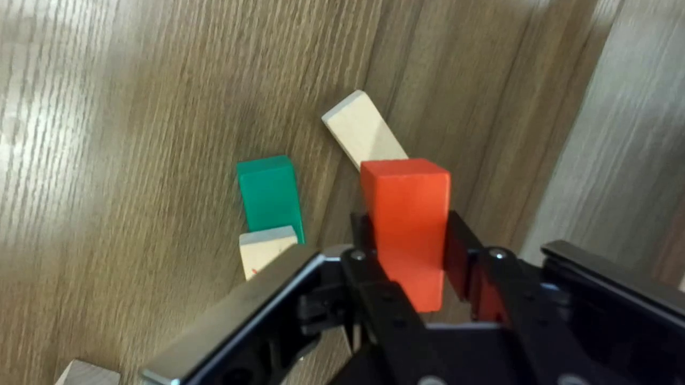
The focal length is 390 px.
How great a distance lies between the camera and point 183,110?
0.694ft

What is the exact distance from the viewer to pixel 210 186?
226mm

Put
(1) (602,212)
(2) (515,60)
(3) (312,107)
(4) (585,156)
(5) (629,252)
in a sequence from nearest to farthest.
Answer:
(3) (312,107) → (2) (515,60) → (4) (585,156) → (1) (602,212) → (5) (629,252)

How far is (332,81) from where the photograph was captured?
22.9 centimetres

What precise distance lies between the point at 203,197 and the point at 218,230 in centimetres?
2.2

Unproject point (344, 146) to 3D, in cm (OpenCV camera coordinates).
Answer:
(0.0, -2.8, 22.8)

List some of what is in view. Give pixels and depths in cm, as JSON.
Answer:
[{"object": "orange block", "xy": [412, 198], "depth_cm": 15.4}, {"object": "loose pale block", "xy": [364, 125], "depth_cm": 22.6}, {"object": "green block", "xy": [270, 194], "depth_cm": 20.7}]

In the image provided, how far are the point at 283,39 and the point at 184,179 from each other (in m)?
0.10

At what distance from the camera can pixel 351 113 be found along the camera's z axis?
223mm

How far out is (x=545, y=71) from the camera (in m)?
0.27

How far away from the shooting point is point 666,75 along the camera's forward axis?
0.971 feet

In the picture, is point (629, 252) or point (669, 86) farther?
point (629, 252)

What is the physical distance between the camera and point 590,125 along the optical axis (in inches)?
11.40

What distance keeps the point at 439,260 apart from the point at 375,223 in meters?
0.03

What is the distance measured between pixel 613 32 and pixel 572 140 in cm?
7.7

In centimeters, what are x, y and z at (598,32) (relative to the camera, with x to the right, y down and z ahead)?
(17.3, -11.1, 26.8)

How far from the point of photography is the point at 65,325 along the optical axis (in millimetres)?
227

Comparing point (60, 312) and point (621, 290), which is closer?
point (621, 290)
